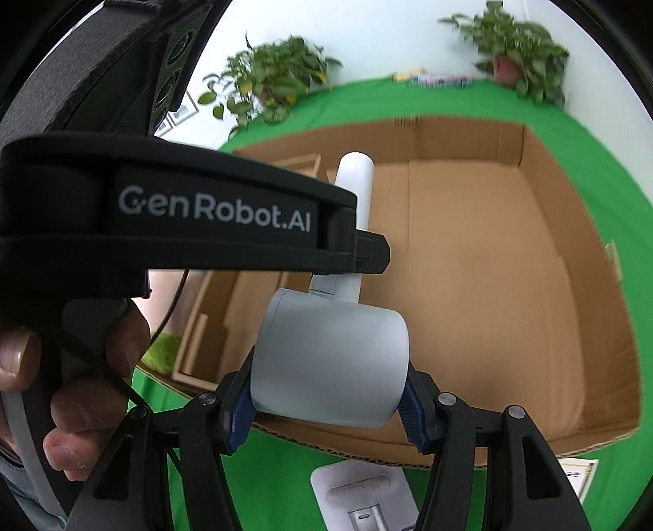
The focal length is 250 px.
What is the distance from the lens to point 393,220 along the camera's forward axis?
27.5 cm

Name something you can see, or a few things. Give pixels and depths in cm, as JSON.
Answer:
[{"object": "white stand", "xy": [359, 494], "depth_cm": 14.1}]

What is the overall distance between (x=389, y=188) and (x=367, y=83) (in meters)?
0.881

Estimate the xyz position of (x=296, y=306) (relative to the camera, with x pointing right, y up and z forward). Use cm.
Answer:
(-1.2, -0.9, 10.1)

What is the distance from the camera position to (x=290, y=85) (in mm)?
742

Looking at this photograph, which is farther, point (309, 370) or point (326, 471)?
point (326, 471)

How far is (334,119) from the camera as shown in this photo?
0.584m

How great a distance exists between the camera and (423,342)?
0.625 feet

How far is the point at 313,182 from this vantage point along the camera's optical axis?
0.201ft

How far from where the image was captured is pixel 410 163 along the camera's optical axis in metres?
0.326

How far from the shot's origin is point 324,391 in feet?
0.290

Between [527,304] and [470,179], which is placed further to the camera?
[470,179]

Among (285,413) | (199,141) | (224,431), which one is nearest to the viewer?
(224,431)

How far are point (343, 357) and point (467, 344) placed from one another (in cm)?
13.9

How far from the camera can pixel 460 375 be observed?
0.164 meters

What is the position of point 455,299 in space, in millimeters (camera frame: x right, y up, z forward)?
(114, -15, 201)

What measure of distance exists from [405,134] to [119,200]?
1.180ft

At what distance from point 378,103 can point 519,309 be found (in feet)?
2.289
